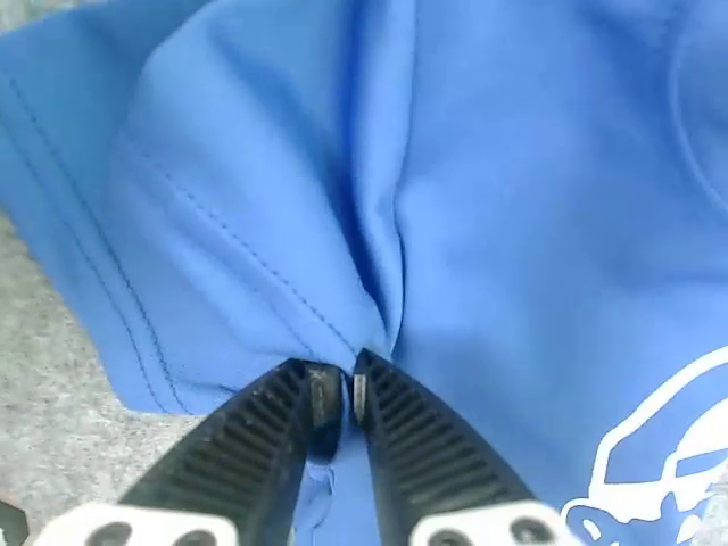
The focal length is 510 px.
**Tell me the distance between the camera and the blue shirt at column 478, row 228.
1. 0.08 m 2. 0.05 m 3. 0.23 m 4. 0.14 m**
4.

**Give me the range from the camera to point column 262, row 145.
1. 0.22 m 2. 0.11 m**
2.

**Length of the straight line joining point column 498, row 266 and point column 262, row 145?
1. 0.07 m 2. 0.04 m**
1.

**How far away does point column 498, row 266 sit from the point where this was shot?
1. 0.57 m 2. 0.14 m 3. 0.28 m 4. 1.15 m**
2.

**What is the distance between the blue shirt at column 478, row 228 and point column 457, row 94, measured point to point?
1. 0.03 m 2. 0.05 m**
1.

